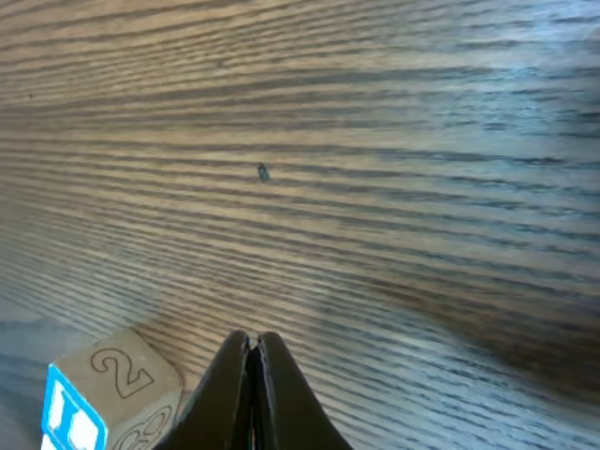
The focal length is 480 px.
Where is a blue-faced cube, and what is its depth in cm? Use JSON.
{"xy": [113, 383], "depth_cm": 14.3}
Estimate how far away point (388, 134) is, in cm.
10.1
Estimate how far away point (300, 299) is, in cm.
12.1
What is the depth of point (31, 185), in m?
0.20
